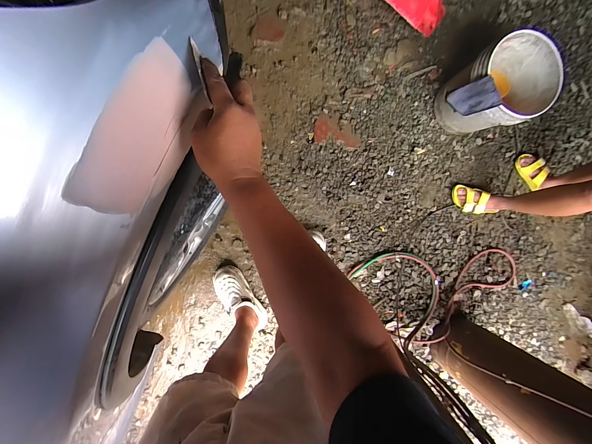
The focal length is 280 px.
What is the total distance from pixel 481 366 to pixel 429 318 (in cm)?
26.8

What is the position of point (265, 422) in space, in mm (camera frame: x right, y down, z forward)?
(-57, 367, 505)

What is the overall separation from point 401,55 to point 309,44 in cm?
40.1

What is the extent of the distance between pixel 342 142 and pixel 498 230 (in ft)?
2.76

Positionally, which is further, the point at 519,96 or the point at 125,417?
the point at 519,96

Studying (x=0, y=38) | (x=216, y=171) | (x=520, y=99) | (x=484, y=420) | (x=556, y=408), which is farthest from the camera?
(x=484, y=420)

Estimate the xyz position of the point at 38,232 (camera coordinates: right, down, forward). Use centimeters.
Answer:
(-23.6, 1.0, 25.3)

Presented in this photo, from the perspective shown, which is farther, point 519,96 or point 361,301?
point 519,96

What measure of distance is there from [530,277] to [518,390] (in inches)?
26.43

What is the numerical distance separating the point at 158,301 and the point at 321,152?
2.725 ft

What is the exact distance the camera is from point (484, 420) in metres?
1.38

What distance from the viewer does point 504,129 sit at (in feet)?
4.13

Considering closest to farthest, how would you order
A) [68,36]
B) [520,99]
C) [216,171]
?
[68,36], [216,171], [520,99]

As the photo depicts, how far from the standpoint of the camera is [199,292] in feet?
3.79

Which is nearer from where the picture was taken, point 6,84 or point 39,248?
point 6,84

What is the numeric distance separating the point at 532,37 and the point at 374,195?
764mm

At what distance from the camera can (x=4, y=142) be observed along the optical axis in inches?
8.81

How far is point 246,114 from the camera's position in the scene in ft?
1.13

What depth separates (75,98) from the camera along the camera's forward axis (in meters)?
0.26

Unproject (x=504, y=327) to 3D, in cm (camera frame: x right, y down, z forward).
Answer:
(100.8, 51.2, 133.2)

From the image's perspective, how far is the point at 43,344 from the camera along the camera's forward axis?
278mm

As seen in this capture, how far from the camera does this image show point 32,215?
247 millimetres

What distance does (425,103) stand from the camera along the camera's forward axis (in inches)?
48.39
